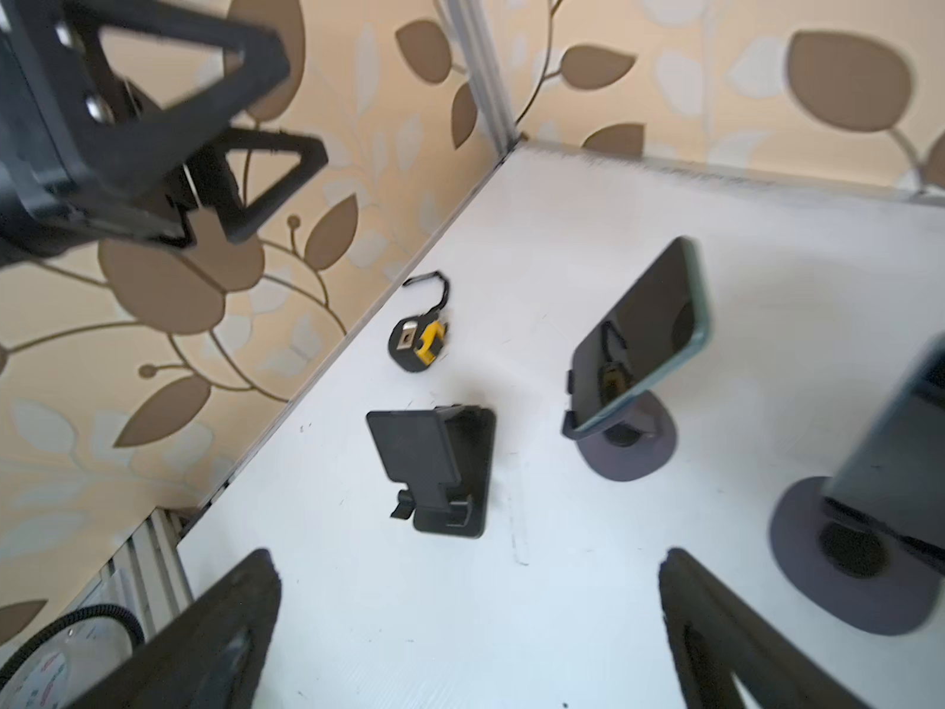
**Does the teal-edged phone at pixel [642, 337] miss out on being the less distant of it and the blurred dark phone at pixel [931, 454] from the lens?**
Yes

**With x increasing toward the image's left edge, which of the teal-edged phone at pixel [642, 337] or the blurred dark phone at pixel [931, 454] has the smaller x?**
The blurred dark phone

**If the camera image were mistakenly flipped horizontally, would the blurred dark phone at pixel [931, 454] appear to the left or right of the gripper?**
Left

